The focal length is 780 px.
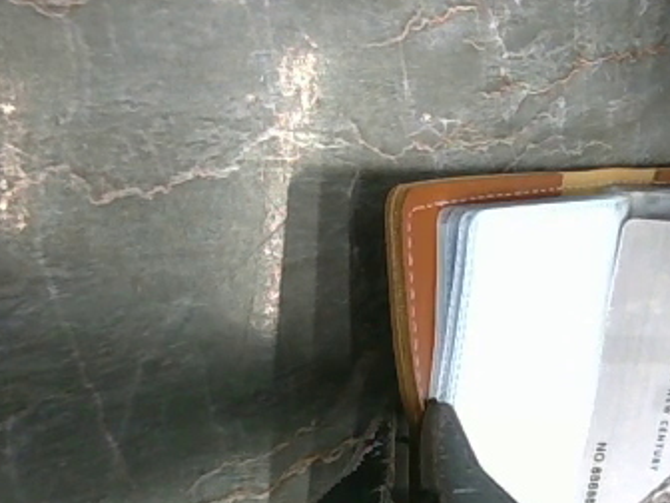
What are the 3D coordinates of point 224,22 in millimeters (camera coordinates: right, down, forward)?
(-15, -32, 118)

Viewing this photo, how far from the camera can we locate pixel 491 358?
157 millimetres

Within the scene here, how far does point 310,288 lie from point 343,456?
0.037 metres

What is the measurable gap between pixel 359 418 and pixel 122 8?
0.085 metres

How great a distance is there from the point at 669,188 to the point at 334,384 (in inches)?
4.10

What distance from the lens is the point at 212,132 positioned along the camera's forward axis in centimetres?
12.0

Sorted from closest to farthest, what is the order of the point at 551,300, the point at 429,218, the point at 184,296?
1. the point at 184,296
2. the point at 429,218
3. the point at 551,300

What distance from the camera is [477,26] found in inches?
5.91

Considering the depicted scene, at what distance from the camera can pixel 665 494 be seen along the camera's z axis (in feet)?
0.632

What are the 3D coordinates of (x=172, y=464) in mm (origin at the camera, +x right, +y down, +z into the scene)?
(-26, 35, 129)

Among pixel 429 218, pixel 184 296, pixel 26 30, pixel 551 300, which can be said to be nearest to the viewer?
pixel 26 30

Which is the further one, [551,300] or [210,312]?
[551,300]

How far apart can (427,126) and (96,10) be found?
63mm

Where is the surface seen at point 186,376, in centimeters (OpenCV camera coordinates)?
(-2.3, 2.0, 12.7)

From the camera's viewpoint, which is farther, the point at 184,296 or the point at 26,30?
the point at 184,296

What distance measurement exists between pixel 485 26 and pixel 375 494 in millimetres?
94

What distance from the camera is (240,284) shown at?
0.129m

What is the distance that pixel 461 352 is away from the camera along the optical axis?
0.152 meters

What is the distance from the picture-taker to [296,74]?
128mm

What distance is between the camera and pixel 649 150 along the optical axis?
7.88 inches

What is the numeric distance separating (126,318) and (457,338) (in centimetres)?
6.4

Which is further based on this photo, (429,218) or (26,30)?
(429,218)

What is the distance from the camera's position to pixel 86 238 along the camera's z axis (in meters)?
0.112
